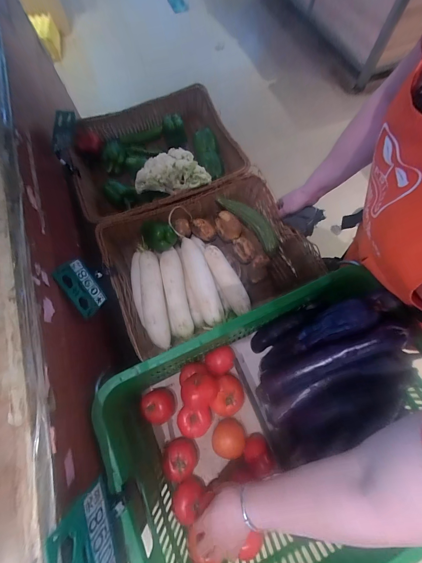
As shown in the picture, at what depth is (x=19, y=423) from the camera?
322mm

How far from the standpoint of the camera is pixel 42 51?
104.3 cm

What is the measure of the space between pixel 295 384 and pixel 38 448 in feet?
1.393

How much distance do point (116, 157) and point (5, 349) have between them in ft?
2.103

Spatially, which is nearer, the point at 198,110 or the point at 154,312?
the point at 154,312

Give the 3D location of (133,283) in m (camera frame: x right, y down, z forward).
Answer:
(-0.206, 0.005, 0.667)

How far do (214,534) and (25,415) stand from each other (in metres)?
0.350

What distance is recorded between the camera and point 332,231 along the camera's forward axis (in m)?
1.327

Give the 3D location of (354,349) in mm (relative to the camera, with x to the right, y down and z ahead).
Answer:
(268, 126, 465)

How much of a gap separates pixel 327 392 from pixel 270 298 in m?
0.267

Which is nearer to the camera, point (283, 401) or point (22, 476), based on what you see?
point (22, 476)

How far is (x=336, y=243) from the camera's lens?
134.1cm

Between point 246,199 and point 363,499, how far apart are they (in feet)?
2.266

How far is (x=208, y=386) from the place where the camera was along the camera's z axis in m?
0.502

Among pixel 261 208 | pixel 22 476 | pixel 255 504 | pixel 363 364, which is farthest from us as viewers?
pixel 261 208

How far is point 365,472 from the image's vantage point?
0.879 feet

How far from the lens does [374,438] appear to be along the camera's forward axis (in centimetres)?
27.9

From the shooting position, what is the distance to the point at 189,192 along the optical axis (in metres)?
0.700

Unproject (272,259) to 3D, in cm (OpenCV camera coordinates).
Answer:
(16.9, -6.1, 68.6)

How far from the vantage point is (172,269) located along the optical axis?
62.2 cm

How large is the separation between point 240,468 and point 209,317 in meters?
0.322

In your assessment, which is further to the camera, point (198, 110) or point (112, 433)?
point (198, 110)

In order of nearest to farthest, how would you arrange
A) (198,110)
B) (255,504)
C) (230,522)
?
(255,504)
(230,522)
(198,110)
